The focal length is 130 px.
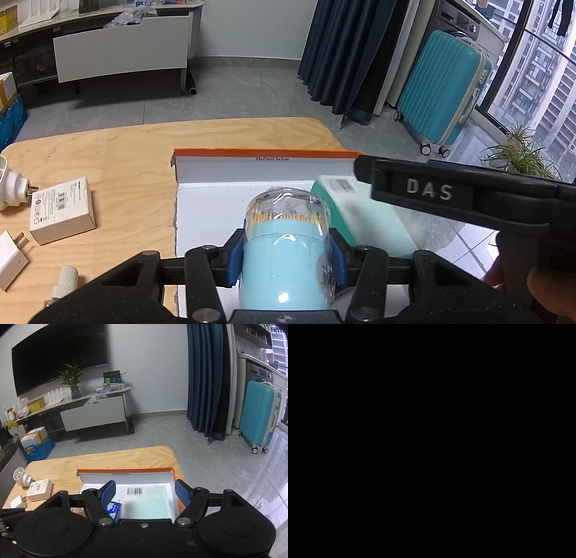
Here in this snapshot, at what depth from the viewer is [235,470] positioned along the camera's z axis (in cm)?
75.5

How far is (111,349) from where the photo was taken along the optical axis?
105.7 cm

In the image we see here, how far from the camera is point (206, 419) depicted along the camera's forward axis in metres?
1.03

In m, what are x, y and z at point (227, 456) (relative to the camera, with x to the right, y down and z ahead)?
(0.631, 0.048, 0.880)

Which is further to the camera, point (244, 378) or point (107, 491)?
point (244, 378)

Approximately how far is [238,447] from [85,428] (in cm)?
159.4

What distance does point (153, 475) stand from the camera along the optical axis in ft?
0.89

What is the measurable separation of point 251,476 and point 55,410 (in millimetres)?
1737

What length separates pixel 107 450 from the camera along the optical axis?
1.06m

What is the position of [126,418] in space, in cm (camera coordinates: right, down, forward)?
(-15.7, -27.2, 110.5)

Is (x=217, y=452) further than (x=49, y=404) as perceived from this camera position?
No

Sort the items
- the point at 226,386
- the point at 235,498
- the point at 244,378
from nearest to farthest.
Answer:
the point at 235,498 → the point at 226,386 → the point at 244,378

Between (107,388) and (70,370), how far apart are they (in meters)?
0.41

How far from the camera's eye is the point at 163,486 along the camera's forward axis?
10.74 inches

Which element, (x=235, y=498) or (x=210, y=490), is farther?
(x=210, y=490)

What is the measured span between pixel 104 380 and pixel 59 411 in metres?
0.54

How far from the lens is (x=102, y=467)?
13.64 inches

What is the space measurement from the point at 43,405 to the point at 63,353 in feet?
2.08

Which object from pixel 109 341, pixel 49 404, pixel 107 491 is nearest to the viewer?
pixel 107 491

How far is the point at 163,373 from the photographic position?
1261 millimetres

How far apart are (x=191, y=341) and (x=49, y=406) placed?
1.55m

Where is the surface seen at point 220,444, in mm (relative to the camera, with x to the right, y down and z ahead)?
(651, -54, 1021)

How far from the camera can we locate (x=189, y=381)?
1.20m
